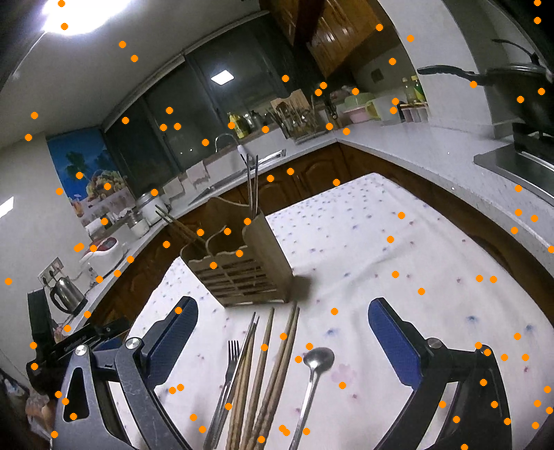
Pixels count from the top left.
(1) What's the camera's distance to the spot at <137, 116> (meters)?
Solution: 1.676 m
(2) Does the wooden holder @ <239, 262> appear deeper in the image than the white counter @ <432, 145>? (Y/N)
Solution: N
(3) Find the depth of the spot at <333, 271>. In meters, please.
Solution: 0.334 m
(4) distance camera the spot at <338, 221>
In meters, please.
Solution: 0.460 m
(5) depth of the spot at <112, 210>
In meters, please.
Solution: 1.669 m
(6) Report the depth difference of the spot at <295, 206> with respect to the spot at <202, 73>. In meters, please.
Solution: -0.879 m
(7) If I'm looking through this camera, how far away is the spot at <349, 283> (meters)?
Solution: 0.297 m
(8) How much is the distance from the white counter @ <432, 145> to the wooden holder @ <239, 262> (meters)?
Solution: 0.588 m
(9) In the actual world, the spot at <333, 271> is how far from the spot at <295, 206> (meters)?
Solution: 0.348 m
